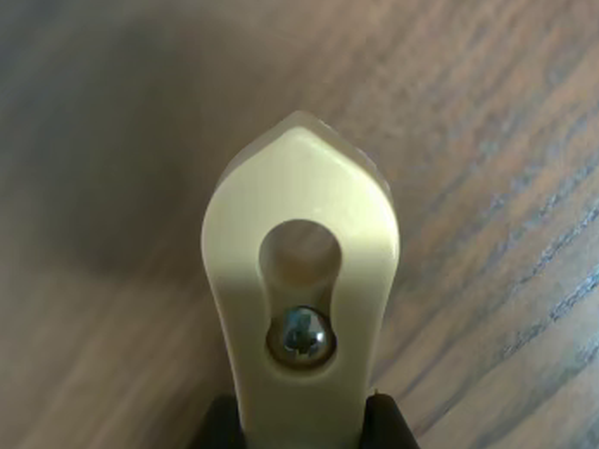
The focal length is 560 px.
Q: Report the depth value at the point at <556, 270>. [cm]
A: 15.2
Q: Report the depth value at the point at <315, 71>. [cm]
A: 16.1
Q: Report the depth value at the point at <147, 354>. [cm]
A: 18.5
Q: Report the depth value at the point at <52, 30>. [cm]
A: 17.9
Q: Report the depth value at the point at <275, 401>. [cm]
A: 8.1
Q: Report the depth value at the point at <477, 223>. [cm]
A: 15.5
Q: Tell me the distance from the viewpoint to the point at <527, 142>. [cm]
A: 15.0
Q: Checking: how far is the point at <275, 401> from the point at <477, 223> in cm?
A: 9.5
